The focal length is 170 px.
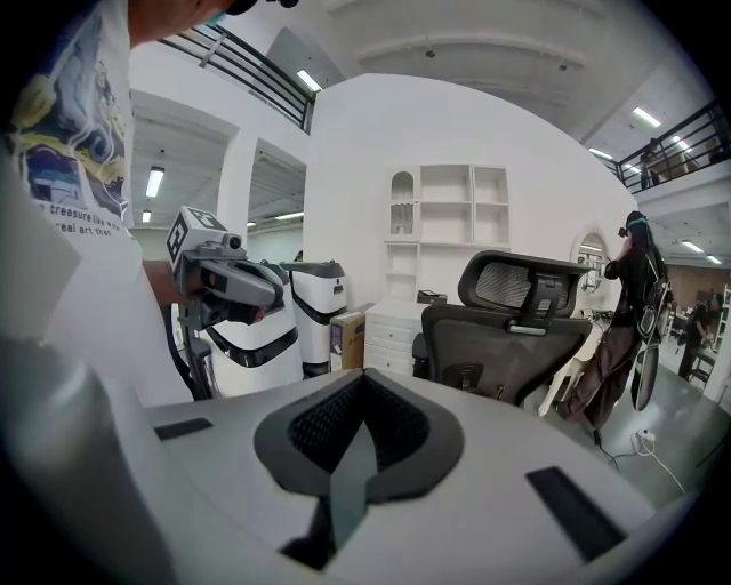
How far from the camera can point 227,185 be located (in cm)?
106.7

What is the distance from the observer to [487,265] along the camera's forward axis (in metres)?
0.36

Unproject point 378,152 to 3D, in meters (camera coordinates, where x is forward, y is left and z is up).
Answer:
(1.404, -0.123, 1.315)

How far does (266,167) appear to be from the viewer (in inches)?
71.99

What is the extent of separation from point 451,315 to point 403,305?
0.88 m

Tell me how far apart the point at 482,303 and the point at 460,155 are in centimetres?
144.3

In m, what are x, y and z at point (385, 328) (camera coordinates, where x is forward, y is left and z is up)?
(1.040, -0.121, -0.242)

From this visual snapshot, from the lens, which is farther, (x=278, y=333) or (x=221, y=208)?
(x=221, y=208)

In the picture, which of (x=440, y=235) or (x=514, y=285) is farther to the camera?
(x=440, y=235)

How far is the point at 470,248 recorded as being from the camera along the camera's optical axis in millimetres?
1191

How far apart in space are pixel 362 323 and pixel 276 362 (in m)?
0.63

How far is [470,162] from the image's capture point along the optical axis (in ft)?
3.59

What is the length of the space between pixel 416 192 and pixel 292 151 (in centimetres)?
152.6

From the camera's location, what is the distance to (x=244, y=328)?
666 millimetres

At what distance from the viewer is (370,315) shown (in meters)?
1.07

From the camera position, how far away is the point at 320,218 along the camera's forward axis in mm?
1799

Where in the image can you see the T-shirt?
[69,171]

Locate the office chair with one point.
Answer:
(515, 333)

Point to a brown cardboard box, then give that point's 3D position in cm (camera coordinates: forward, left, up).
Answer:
[346,337], at (113.2, 12.9, -32.7)

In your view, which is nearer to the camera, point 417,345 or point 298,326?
point 417,345
